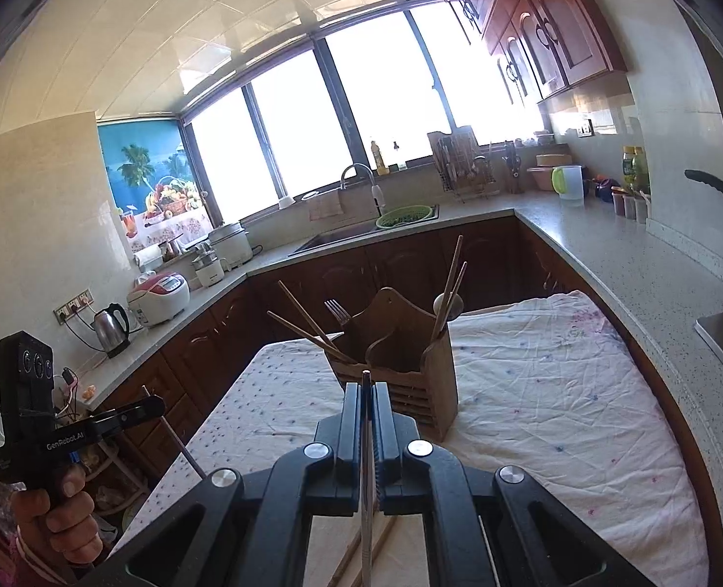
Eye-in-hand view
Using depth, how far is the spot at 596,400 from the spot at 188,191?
268.6 cm

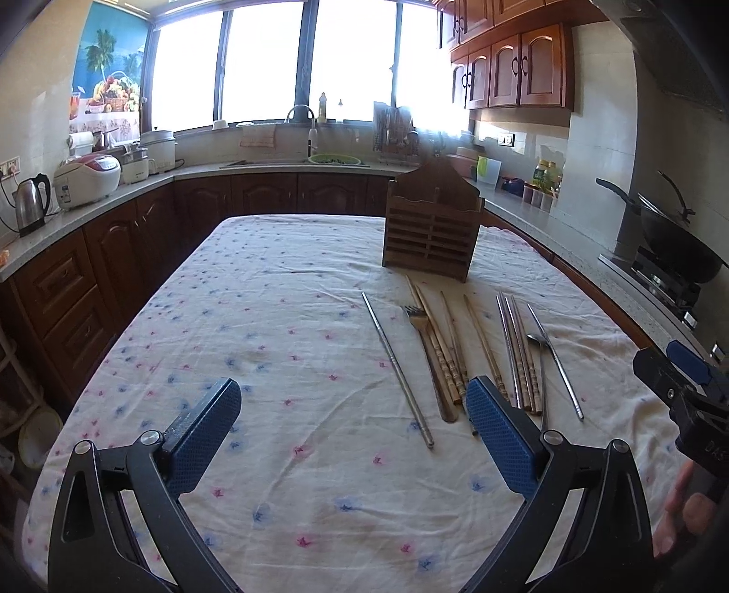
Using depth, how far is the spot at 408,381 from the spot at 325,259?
27.2 cm

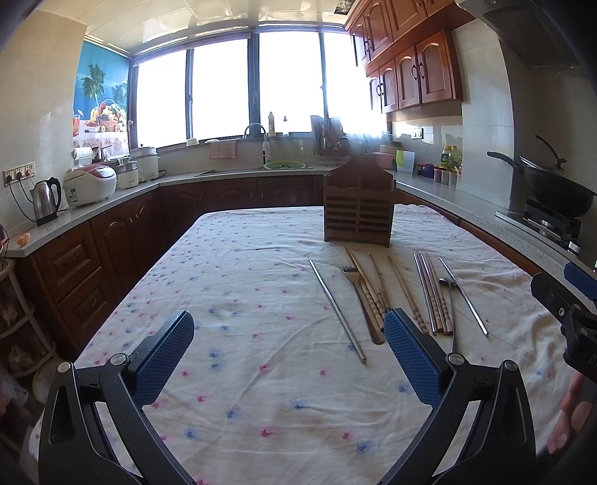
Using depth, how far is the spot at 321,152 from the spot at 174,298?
167.8 cm

